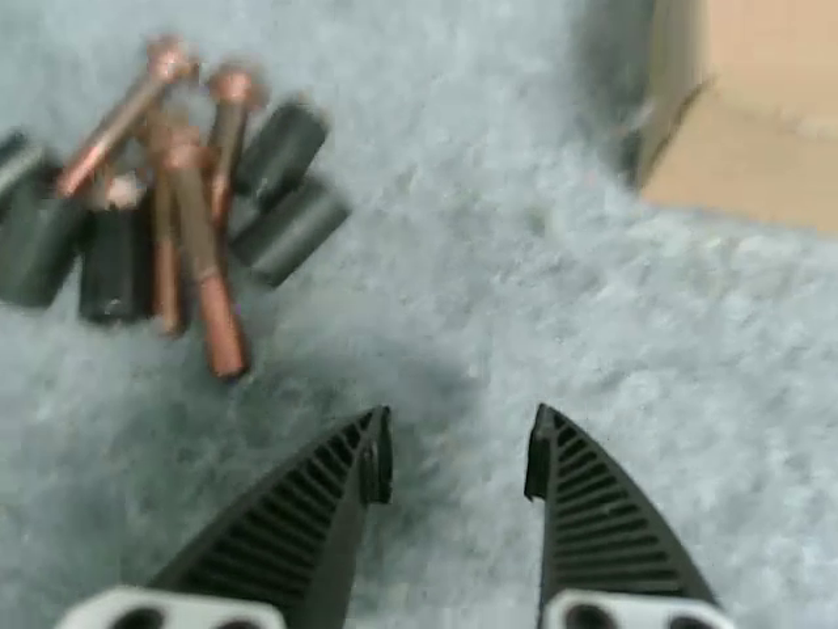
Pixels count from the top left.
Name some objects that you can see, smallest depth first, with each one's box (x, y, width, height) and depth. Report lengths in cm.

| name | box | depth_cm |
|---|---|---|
| black cylinder | [0, 173, 86, 135] | 15.1 |
| black cylinder | [79, 195, 74, 130] | 16.2 |
| copper bolt | [162, 128, 85, 251] | 16.3 |
| copper bolt | [153, 170, 30, 165] | 16.5 |
| black cylinder | [230, 178, 120, 109] | 16.6 |
| black cylinder | [0, 130, 58, 91] | 17.3 |
| black cylinder | [234, 100, 93, 108] | 17.7 |
| copper bolt | [207, 62, 60, 170] | 18.6 |
| copper bolt | [56, 35, 142, 162] | 19.0 |

